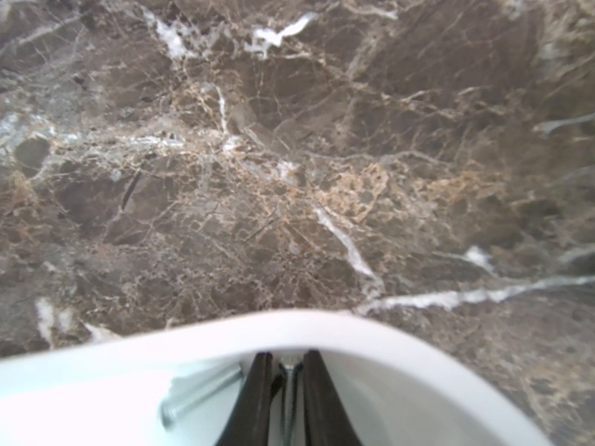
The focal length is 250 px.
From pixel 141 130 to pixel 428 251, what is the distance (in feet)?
0.425

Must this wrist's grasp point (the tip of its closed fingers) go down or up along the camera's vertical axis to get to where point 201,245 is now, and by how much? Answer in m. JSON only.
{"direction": "up", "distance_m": 0.042}

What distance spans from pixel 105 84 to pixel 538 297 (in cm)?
19.8

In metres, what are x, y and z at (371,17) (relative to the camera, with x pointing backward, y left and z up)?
(-0.109, -0.031, 0.082)

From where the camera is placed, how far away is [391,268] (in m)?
0.103

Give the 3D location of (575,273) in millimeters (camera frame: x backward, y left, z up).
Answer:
(-103, -106, -18)

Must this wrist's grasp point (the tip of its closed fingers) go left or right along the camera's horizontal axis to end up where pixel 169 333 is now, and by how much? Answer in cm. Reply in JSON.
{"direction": "left", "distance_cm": 4.8}

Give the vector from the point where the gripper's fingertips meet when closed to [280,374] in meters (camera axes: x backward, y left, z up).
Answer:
(-0.004, 0.002, -0.005)

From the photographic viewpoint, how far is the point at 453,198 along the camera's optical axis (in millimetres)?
104

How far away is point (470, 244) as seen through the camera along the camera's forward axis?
4.07 inches

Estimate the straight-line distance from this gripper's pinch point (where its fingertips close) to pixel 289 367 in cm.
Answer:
0.5

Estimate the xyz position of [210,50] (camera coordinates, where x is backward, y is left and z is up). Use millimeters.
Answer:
(-108, 39, 71)

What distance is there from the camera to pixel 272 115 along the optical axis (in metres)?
0.107

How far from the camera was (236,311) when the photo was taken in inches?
4.00

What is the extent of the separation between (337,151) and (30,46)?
14.8 cm

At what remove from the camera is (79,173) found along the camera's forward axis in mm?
105

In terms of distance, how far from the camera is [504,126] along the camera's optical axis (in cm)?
10.6

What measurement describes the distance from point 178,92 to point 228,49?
0.028 meters

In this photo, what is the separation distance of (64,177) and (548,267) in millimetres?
203

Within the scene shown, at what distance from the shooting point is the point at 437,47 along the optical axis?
0.108m

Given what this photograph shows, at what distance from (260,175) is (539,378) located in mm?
130

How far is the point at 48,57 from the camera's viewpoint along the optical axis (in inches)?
4.27
